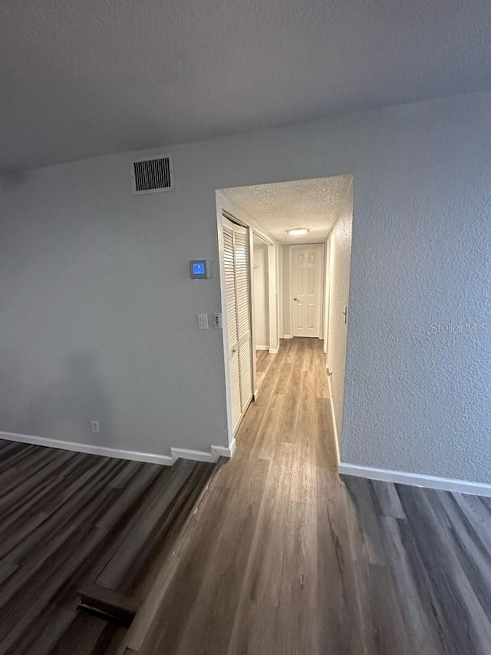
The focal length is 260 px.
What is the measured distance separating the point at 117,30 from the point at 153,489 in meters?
2.48

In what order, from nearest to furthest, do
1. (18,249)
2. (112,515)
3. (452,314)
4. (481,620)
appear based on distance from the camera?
(481,620) < (452,314) < (112,515) < (18,249)

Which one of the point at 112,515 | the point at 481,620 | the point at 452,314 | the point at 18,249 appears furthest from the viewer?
the point at 18,249

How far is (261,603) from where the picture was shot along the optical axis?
3.59ft

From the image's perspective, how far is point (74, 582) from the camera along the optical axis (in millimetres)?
1365

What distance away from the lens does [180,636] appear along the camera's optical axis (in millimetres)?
1005

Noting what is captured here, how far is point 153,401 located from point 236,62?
212 centimetres

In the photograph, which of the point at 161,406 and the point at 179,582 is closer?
the point at 179,582

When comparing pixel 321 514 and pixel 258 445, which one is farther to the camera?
pixel 258 445

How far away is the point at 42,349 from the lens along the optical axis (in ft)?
7.52

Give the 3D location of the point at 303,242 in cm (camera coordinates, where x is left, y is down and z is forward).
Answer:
(-114, -167, 504)

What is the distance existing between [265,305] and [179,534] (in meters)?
3.65

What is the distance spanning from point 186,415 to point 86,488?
3.13ft

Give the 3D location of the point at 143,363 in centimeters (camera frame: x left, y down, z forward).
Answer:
(82, 29, 206)

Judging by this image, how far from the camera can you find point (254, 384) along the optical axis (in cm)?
302

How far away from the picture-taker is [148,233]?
1.84m

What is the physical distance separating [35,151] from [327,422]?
3.12m

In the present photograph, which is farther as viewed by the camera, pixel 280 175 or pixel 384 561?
pixel 280 175

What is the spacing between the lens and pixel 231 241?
7.02ft

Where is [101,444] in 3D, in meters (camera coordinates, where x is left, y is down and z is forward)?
(1.32, 1.07, 2.34)

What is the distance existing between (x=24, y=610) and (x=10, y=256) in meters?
2.38

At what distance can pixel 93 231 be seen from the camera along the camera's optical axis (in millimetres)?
1939

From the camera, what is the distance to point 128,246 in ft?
6.21
